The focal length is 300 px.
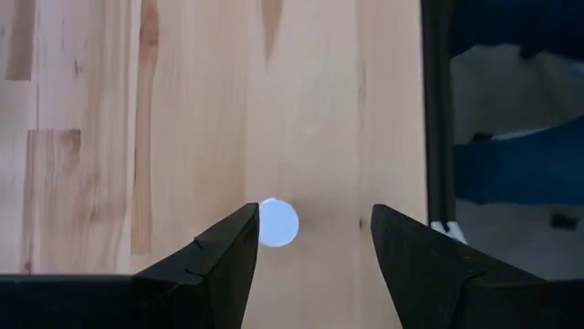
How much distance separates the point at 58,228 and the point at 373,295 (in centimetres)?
25.3

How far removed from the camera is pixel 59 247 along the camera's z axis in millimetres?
231

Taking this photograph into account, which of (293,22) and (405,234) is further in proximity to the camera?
(293,22)

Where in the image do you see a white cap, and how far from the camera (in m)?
(276,222), 0.163 m

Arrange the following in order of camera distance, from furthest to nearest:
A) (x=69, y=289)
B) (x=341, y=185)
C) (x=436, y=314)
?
(x=341, y=185), (x=436, y=314), (x=69, y=289)

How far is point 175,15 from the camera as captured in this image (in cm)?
24.0

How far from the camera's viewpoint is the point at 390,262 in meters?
0.09

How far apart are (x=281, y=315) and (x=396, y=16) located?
0.25 meters

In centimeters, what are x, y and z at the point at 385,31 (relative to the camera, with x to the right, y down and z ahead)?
(7.4, -10.8, 23.6)

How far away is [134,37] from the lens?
0.787 ft

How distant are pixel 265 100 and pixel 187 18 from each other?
0.309 ft

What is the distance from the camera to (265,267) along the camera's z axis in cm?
22.7

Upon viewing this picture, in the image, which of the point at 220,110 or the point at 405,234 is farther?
the point at 220,110

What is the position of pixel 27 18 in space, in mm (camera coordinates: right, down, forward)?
(-220, -122, 243)

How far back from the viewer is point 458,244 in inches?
2.96

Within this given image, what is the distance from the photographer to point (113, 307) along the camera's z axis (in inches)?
1.36

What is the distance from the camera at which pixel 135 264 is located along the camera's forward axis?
0.23m

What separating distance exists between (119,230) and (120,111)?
95 millimetres
